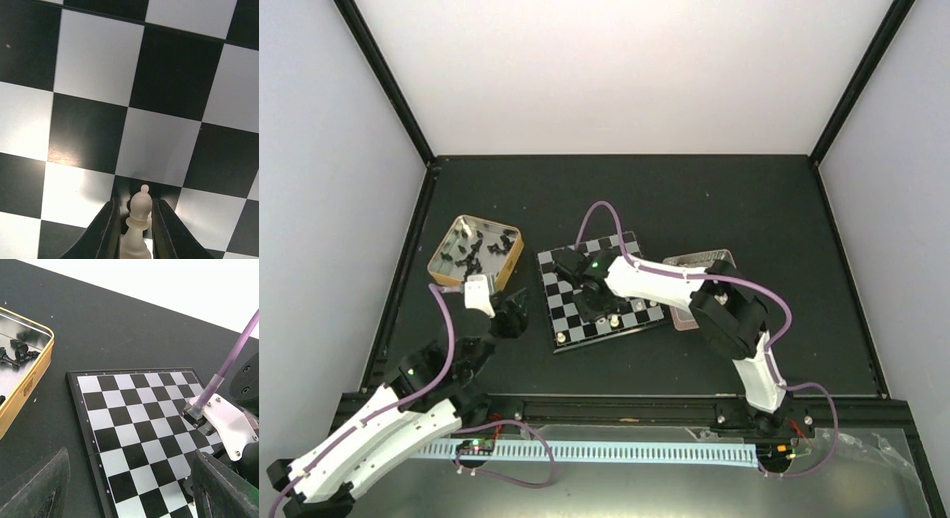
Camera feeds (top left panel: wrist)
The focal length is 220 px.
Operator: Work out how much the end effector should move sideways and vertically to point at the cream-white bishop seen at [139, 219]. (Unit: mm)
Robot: 2 mm right, 8 mm down
